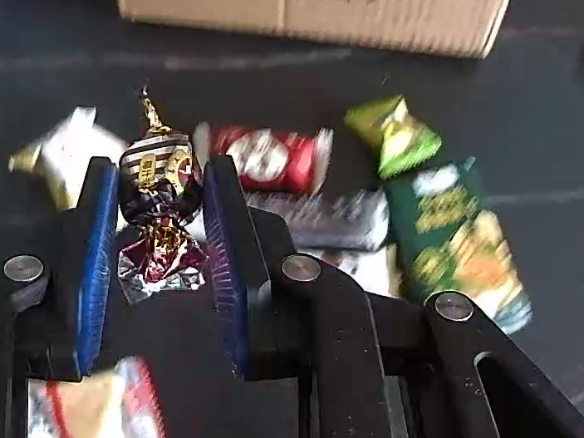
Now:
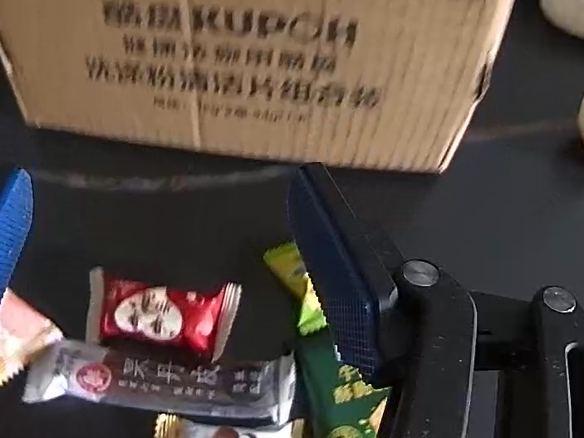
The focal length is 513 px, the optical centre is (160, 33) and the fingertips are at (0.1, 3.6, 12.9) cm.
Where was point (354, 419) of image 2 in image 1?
[437, 244]
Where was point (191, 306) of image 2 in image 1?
[292, 146]
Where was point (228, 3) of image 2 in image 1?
out of view
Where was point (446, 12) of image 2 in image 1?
out of view
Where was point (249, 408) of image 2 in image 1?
[348, 235]
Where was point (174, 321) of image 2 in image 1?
[279, 157]
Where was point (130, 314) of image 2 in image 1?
[240, 152]
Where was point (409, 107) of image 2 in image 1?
out of view
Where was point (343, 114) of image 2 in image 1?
out of view
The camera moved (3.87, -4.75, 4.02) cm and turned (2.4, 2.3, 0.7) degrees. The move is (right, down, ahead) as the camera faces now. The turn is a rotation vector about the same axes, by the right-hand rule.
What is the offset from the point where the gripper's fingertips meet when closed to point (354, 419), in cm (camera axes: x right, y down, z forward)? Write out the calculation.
In image 1: (437, 244)
Lens distortion: too large to triangulate
Depth ≈ 13.9 cm
Right of the camera ≈ 7.1 cm
Down from the camera ≈ 14.2 cm
Offset = (right, down, depth) - fingertips = (7.1, 14.2, 13.9) - (0.1, 3.6, 12.9) = (7.0, 10.6, 1.0) cm
Between the fingers? no
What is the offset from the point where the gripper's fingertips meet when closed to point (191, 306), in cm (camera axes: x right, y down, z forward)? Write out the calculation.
In image 1: (292, 146)
Lens distortion: too large to triangulate
Depth ≈ 18.0 cm
Right of the camera ≈ 1.2 cm
Down from the camera ≈ 10.7 cm
Offset = (right, down, depth) - fingertips = (1.2, 10.7, 18.0) - (0.1, 3.6, 12.9) = (1.1, 7.1, 5.1) cm
Between the fingers? no
